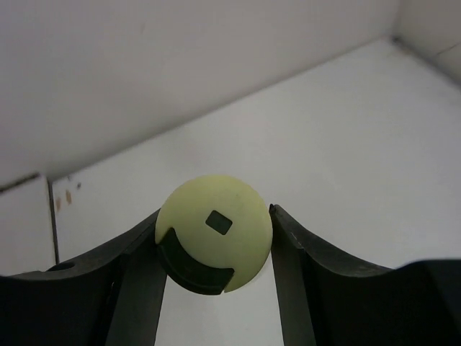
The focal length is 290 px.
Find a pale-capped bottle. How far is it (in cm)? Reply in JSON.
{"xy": [215, 234], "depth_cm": 10.9}
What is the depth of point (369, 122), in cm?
43.1
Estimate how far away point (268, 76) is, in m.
0.515
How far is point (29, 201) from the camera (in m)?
0.447
